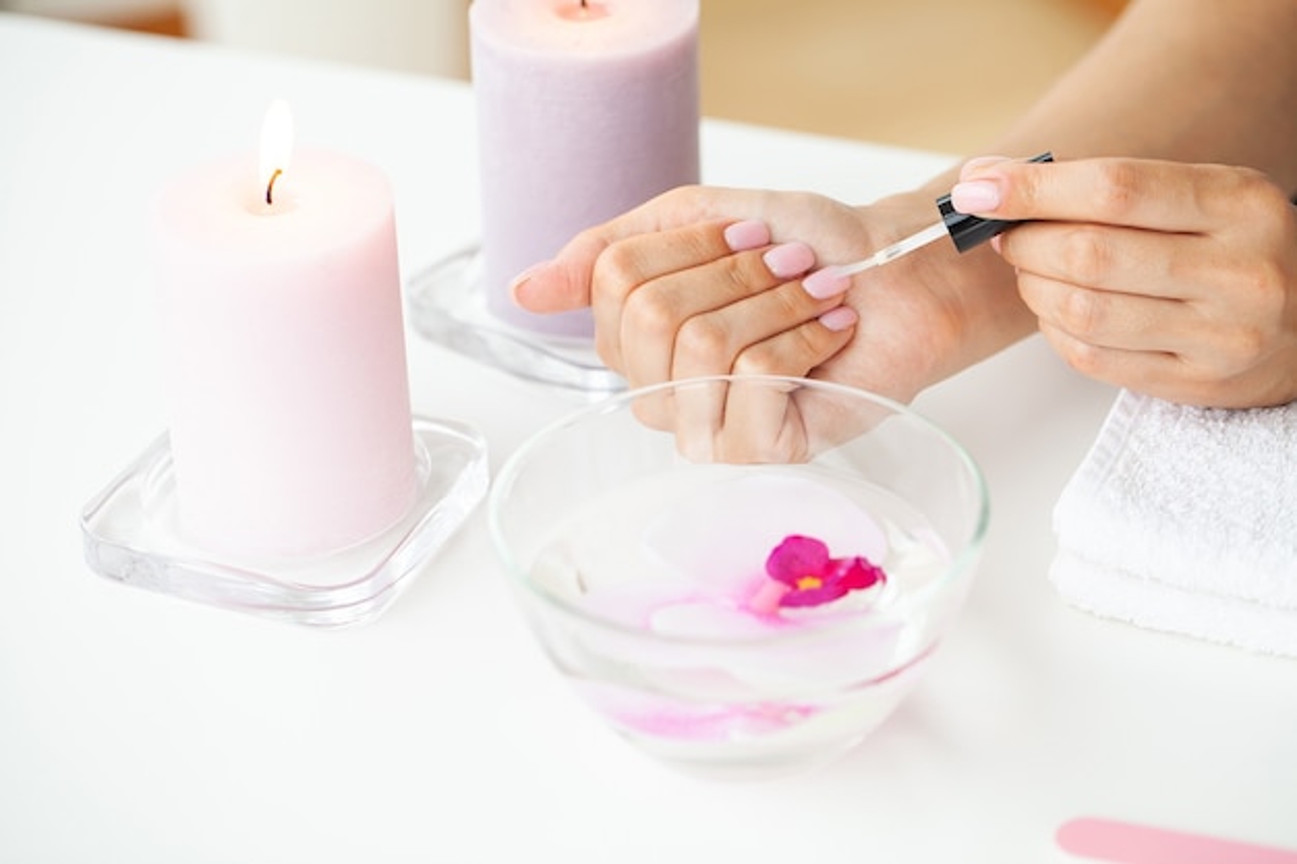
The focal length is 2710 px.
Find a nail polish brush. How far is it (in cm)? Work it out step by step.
Pixel: (937, 231)
Edges: (838, 274), (1053, 160)
Size in pixels = sqrt((1053 - 838)^2 + (274 - 160)^2) = 243 px
Physical size ≈ 7.0 cm
Depth = focal length * physical size / size in pixels = 2710 * 7.0 / 243 = 78.1 cm
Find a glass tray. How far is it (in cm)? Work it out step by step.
Pixel: (284, 583)
Edges: (85, 558), (467, 516)
Size in pixels = sqrt((467 - 85)^2 + (558 - 516)^2) = 384 px
Physical size ≈ 11.0 cm
Depth = focal length * physical size / size in pixels = 2710 * 11.0 / 384 = 77.6 cm
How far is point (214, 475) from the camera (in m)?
0.762
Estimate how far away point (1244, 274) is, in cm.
77.8
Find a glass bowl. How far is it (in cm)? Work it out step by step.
Pixel: (740, 562)
Edges: (504, 562), (972, 562)
Size in pixels = 972 - 504 = 468 px
Physical size ≈ 12.5 cm
Depth = focal length * physical size / size in pixels = 2710 * 12.5 / 468 = 72.4 cm
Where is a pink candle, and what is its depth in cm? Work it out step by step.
Pixel: (286, 353)
Edges: (270, 141), (299, 556)
Size in pixels = sqrt((299 - 270)^2 + (556 - 141)^2) = 416 px
Physical size ≈ 11.5 cm
Depth = focal length * physical size / size in pixels = 2710 * 11.5 / 416 = 74.9 cm
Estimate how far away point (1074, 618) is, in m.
0.759
